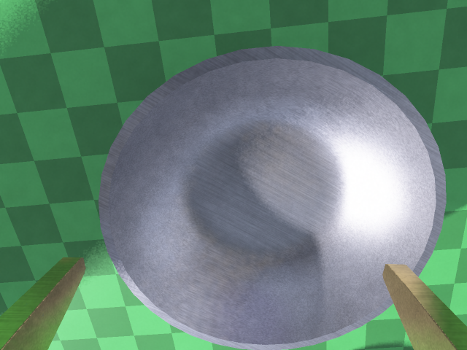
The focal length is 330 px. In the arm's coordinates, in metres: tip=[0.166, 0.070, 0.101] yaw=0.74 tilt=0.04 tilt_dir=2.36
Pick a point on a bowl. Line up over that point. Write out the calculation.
Bowl: pixel (271, 197)
Where the gripper would land: (235, 200)
Error right in the image ~ 0.014 m
Error up in the image ~ 0.002 m
Image right, in the arm's axes = (cos(yaw), sin(yaw)) = (cos(0.74), sin(0.74)) = (0.738, 0.674)
Image up, in the arm's axes = (-sin(yaw), cos(yaw)) = (-0.674, 0.738)
Move = error right * image right + error up * image up = 0.014 * (0.738, 0.674) + 0.002 * (-0.674, 0.738) = (0.009, 0.011) m
Goal = tip + move = (0.166, 0.070) + (0.009, 0.011) = (0.175, 0.081) m
Distance to move = sqrt(0.009**2 + 0.011**2) = 0.014 m
Lined up already (within 0.02 m)? 0.014 < 0.02, so yes
